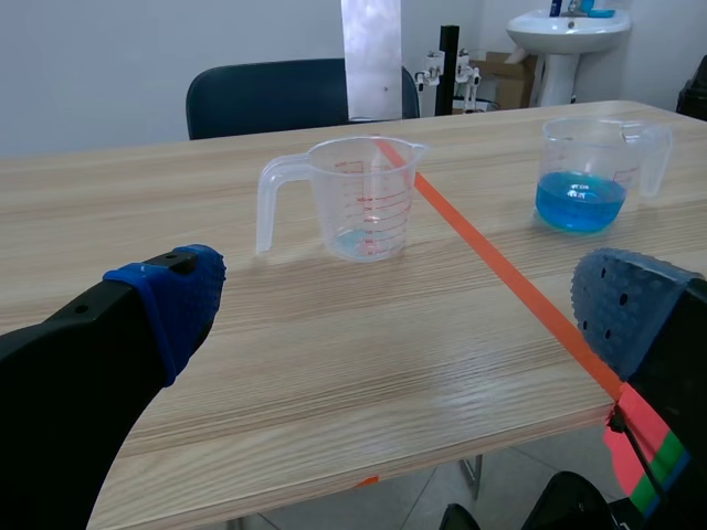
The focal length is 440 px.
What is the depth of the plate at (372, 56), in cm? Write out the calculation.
Real size ≈ 4.4 cm
Opposite edges: (345, 61), (401, 59)
Size in the image = √((401 - 345)² + (61 - 59)²) = 56 px
Distance = focal length × real size / size in the image = 440 × 4.4 / 56 = 34.6 cm
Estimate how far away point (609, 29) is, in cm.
224.0
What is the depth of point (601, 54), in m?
2.452
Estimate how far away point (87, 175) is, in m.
0.574
